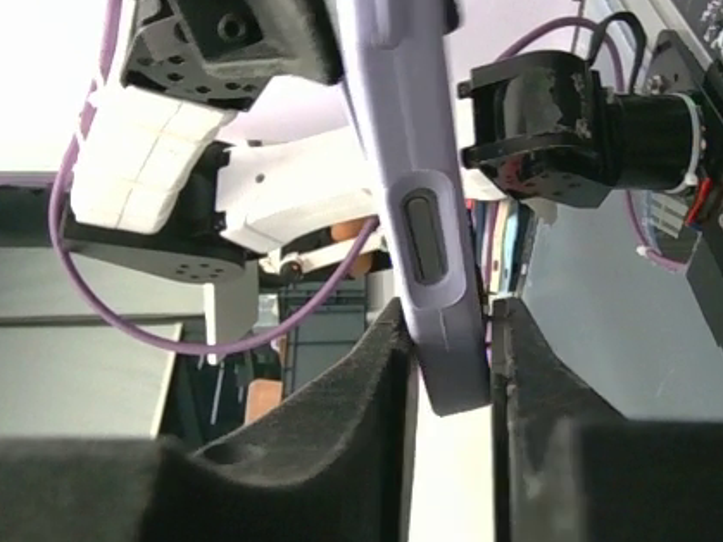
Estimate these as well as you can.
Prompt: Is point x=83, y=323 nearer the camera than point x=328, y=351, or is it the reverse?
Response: point x=328, y=351

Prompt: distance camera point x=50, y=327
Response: 3.37 metres

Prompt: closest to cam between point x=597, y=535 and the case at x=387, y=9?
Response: point x=597, y=535

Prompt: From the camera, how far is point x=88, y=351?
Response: 3.33 metres

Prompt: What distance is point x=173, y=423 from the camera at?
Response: 3.29 metres

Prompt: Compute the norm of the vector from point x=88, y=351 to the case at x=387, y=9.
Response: 3.44 metres

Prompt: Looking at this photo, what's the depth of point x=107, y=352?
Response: 3.33 metres

